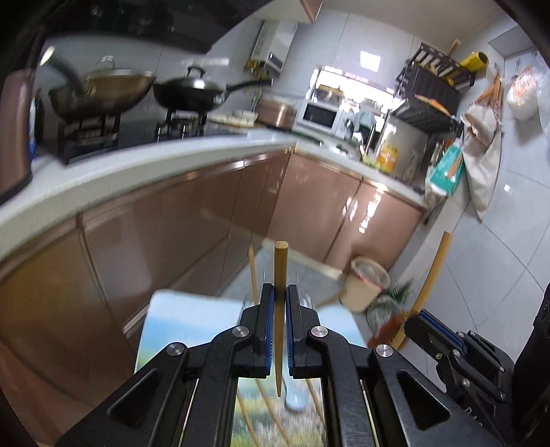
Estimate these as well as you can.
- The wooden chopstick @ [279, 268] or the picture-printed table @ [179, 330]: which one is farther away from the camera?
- The picture-printed table
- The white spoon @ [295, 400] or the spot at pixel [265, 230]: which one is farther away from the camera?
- The spot at pixel [265, 230]
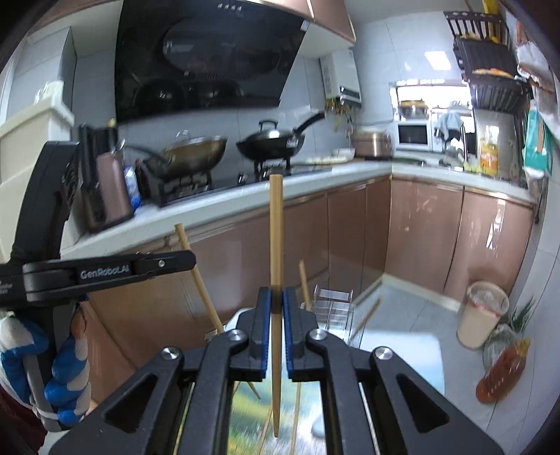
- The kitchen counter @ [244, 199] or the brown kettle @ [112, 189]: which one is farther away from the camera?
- The kitchen counter
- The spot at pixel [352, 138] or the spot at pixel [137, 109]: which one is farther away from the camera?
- The spot at pixel [352, 138]
